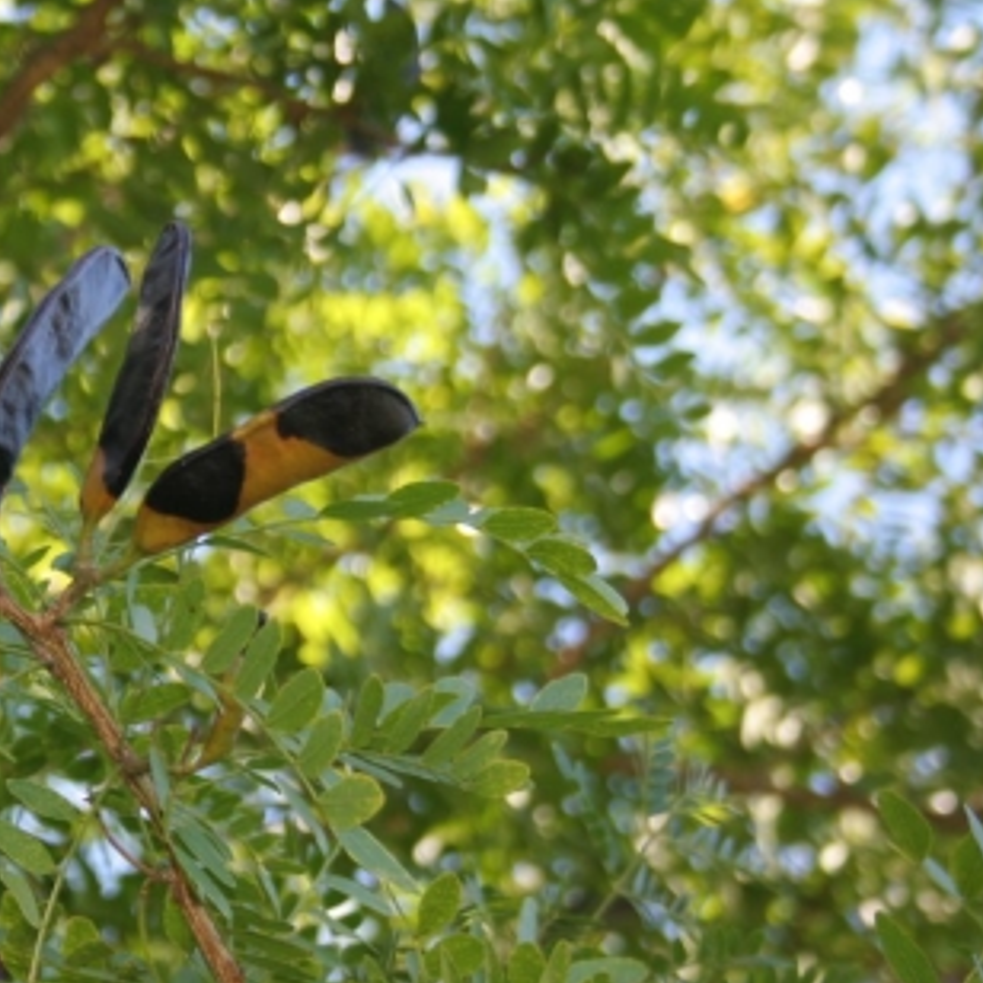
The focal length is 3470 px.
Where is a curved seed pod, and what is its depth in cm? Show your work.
Pixel: (142, 375)
Endpoints: (97, 521), (183, 225)
Span in pixels = √((183 - 97)² + (521 - 225)²) = 308 px
Real span ≈ 8.5 cm
Distance from the camera = focal length · real span / span in pixels = 3470 · 8.5 / 308 = 95.8 cm
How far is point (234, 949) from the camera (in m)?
1.014
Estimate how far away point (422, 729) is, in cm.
100.0
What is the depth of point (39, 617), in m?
0.964
